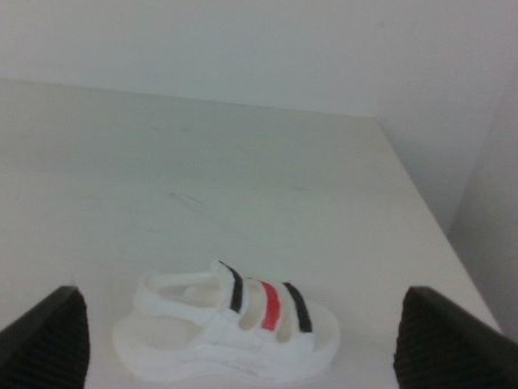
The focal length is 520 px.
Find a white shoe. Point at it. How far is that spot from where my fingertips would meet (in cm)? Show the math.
Where the fingertips would meet: at (248, 319), depth ≈ 11.9 cm
White shoe: at (227, 328), depth ≈ 31.0 cm
Forward = object depth - fingertip depth = 31.0 - 11.9 = 19.1 cm
Right of the fingertips ≈ -0.2 cm
Down from the fingertips ≈ 5.6 cm
Straight-line distance = √(forward² + right² + down²) = √(19.1² + (-0.2)² + 5.6²) = 19.9 cm
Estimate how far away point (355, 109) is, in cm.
65.4
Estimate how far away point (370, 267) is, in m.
0.400
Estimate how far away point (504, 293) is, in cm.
59.3
